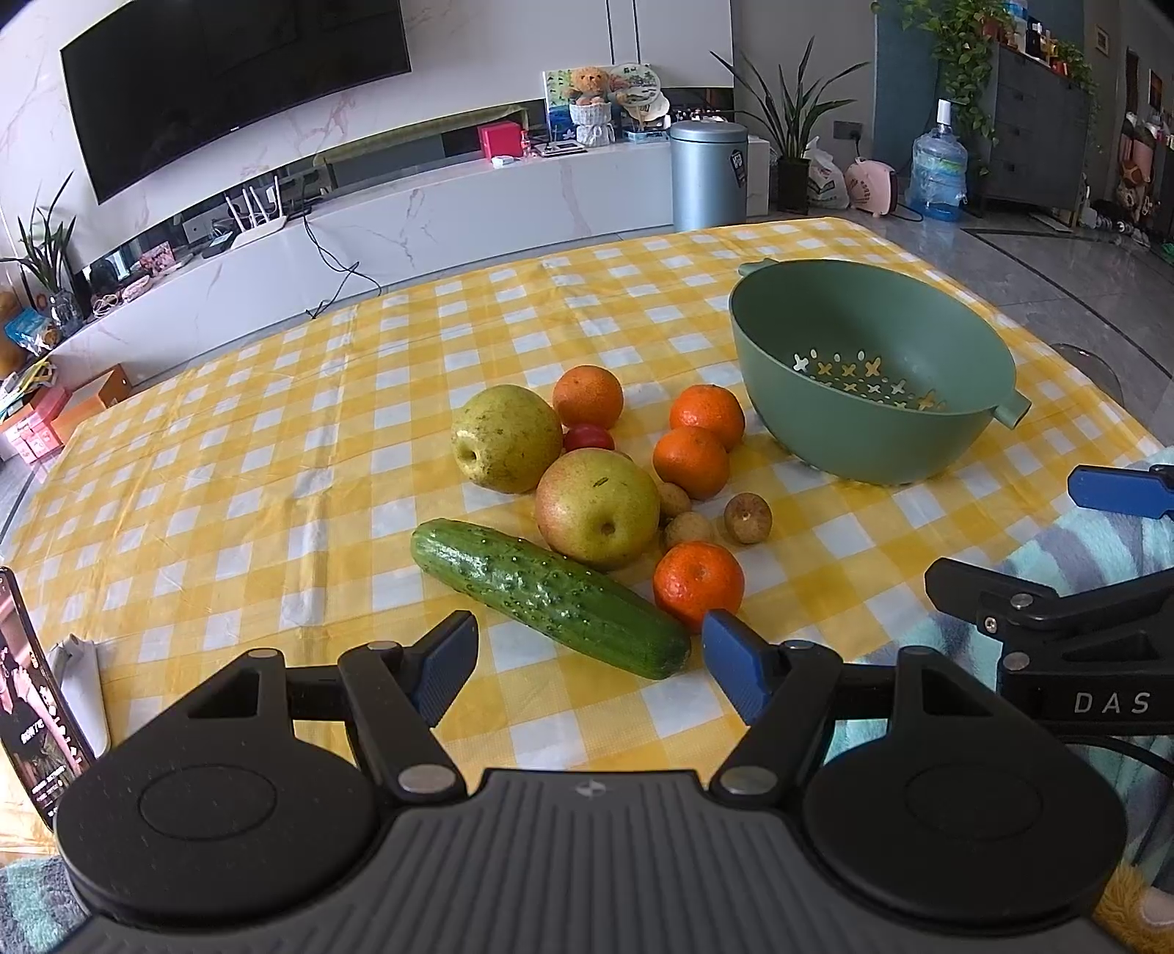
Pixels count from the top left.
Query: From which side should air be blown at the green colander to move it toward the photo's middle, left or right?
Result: right
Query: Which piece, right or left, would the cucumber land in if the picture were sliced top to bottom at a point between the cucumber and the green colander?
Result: left
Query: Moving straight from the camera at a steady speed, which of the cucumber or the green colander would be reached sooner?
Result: the cucumber
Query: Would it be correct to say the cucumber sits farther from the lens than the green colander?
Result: no
